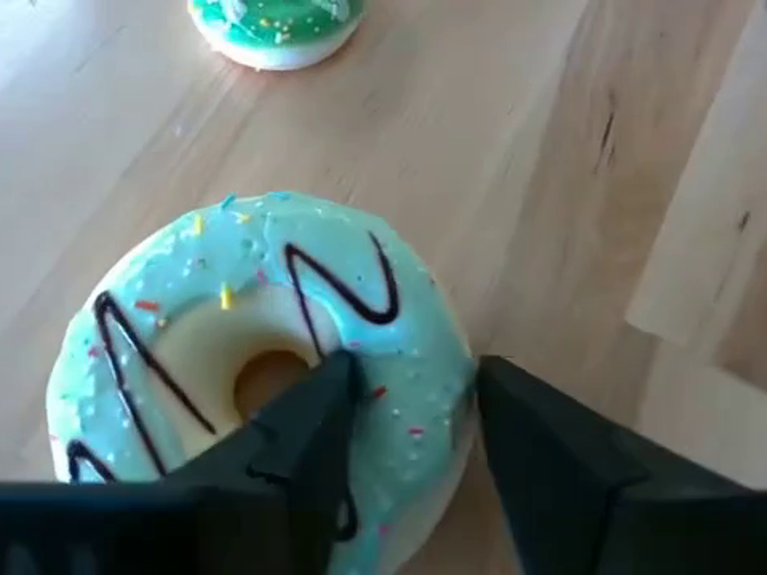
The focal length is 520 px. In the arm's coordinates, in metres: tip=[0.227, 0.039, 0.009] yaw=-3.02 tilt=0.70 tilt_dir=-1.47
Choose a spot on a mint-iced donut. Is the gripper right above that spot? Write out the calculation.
Mint-iced donut: pixel (261, 360)
Spot straight below the gripper: (424, 384)
Offset right in the picture ≈ -0.035 m
Offset up in the picture ≈ 0.005 m
Picture right, in the arm's axes = (cos(yaw), sin(yaw)) = (cos(-3.02), sin(-3.02)) = (-0.993, -0.121)
Picture up, in the arm's axes = (-sin(yaw), cos(yaw)) = (0.121, -0.993)
Move = offset right × picture right + offset up × picture up = -0.035 × (-0.993, -0.121) + 0.005 × (0.121, -0.993) = (0.035, -0.001) m
New position = tip + move = (0.227, 0.039) + (0.035, -0.001) = (0.262, 0.038) m
Distance to move = √(0.035² + (-0.001)²) = 0.035 m
Lined up (within 0.02 m)? 0.035 ≥ 0.02, so no
